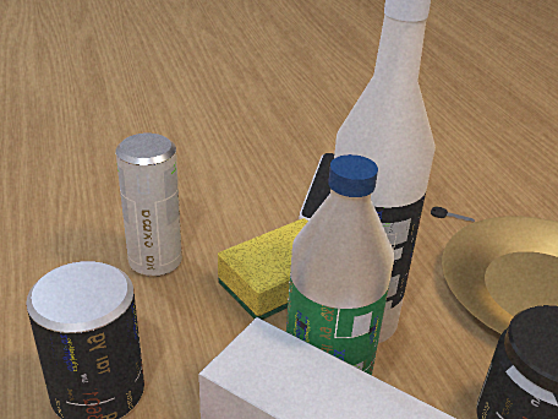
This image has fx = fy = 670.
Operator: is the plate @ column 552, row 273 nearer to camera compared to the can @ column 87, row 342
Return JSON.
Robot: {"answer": false}
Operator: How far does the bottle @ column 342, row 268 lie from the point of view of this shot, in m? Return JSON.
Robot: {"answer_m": 0.430}
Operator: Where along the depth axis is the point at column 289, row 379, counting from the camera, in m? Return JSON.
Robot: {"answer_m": 0.436}
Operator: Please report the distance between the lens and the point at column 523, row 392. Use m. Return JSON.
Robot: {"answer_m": 0.467}
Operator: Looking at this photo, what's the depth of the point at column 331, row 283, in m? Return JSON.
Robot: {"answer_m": 0.433}
